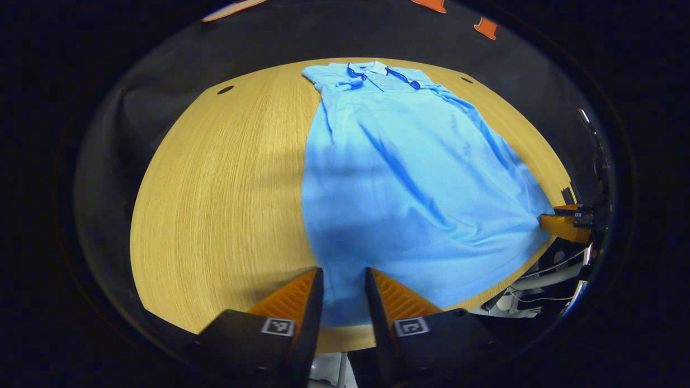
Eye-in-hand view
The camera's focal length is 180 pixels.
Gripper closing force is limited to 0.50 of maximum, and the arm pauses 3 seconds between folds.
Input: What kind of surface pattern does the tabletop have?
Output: It has a light wood-grain pattern.
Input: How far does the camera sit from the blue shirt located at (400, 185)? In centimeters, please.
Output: 18.8 cm.
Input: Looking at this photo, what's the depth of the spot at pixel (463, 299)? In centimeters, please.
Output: 12.5 cm.
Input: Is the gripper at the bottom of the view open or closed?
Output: It is open.
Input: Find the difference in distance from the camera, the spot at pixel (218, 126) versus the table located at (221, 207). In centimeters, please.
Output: 8.0 cm.
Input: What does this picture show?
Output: A wide-angle view shows a light blue garment with a dark-trimmed collar spread out on a wooden table, with black and orange gripper fingers at the bottom and another orange gripper tip at the right.
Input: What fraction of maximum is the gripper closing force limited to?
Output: The gripper closing force is limited to 0.50 of maximum.
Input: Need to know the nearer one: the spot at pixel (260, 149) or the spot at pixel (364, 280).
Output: The spot at pixel (364, 280).
